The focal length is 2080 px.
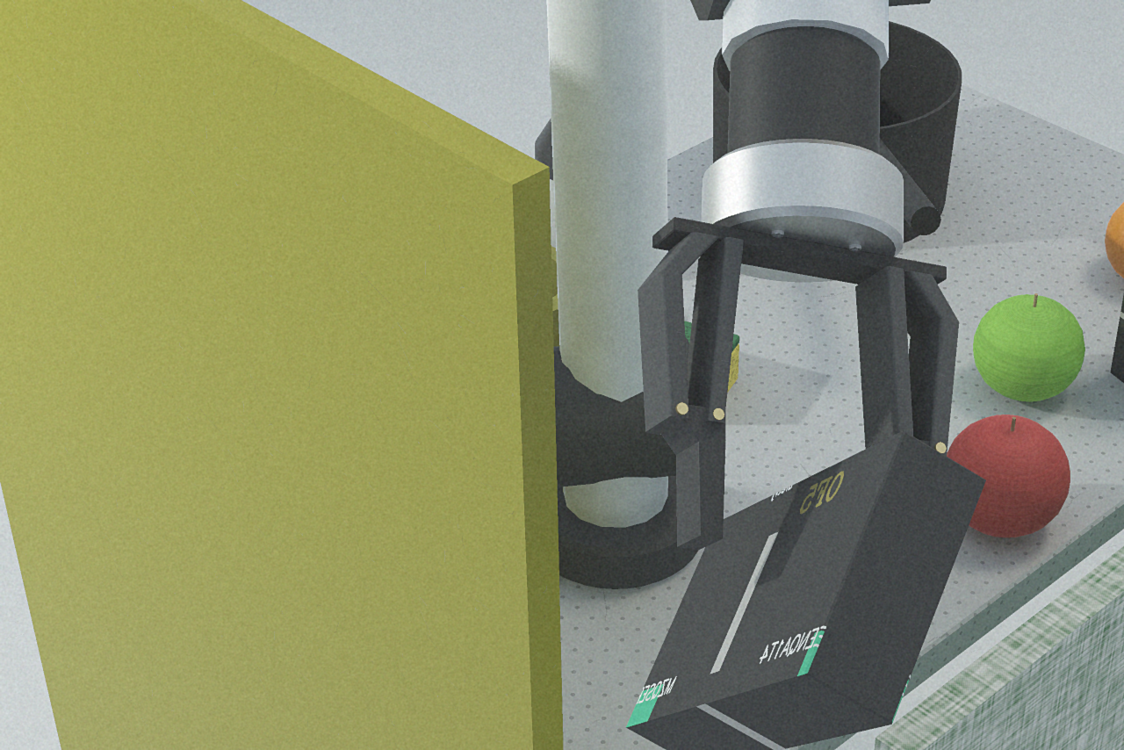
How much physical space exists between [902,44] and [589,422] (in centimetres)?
61.3

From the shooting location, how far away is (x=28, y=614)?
2403mm

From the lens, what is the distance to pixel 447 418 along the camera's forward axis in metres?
0.95

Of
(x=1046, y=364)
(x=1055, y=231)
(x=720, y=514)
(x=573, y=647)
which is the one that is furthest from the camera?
(x=1055, y=231)

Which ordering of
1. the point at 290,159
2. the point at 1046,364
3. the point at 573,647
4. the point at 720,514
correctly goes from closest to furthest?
1. the point at 720,514
2. the point at 290,159
3. the point at 573,647
4. the point at 1046,364

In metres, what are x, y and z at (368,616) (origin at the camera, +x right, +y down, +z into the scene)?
(-0.102, 0.128, 1.097)

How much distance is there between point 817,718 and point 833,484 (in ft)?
0.30

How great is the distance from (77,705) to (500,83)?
6.672 ft

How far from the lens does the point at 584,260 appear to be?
1.25 m

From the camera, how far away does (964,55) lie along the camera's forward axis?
3.47 meters

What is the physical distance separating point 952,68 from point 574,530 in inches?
22.91

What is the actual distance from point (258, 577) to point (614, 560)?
25.5 centimetres

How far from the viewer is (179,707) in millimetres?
1372

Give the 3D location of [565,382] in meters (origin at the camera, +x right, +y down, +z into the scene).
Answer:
(0.002, 0.005, 1.294)

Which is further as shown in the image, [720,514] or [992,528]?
[992,528]

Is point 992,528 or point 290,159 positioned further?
point 992,528

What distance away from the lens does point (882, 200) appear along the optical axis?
2.685ft

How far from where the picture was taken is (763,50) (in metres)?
0.84

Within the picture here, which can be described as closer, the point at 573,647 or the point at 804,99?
the point at 804,99

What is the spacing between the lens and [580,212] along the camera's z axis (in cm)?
123.5

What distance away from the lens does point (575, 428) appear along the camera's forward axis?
128.9 centimetres

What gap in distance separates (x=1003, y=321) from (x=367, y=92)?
709 mm

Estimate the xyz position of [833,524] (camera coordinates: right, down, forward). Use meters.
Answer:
(0.099, 0.054, 0.754)
